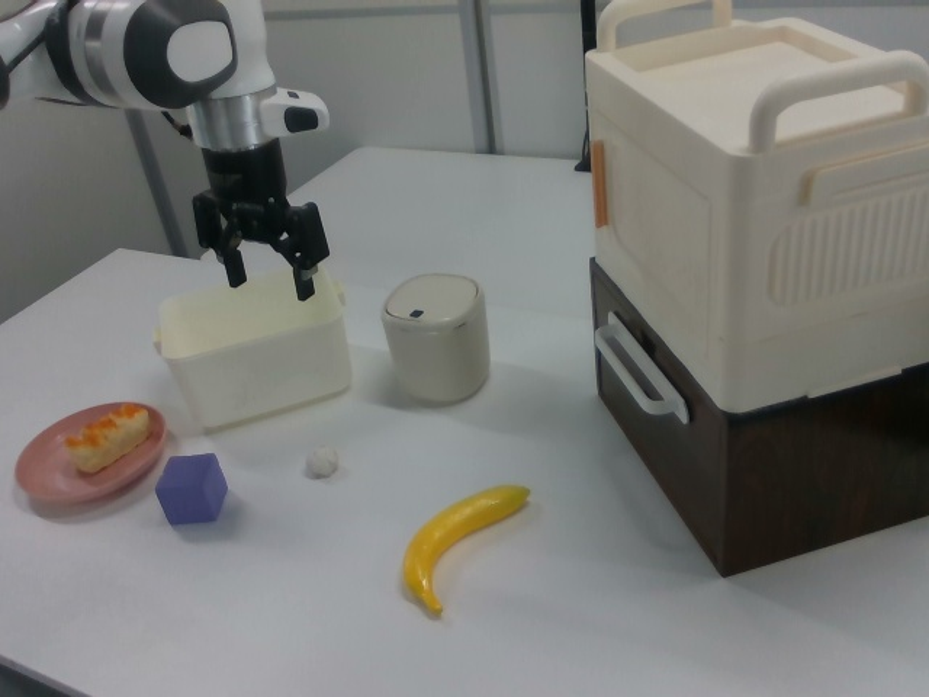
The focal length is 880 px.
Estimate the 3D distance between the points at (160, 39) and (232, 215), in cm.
22.2
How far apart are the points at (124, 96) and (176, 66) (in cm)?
5.4
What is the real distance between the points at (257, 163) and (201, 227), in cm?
12.9
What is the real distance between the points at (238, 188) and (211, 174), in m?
0.032
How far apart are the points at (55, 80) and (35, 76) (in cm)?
1.6
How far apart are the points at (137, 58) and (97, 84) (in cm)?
5.5
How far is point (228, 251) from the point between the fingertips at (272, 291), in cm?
6.2
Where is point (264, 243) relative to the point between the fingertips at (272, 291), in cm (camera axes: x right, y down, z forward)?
0.2, -4.6, -4.5
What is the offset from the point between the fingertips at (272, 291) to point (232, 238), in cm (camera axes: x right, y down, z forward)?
-3.4, -5.2, -3.0
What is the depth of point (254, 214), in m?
0.887
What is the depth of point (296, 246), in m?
0.908
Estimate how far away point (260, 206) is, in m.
0.879
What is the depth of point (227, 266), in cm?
94.4
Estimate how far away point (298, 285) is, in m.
0.908
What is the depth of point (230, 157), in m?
0.840
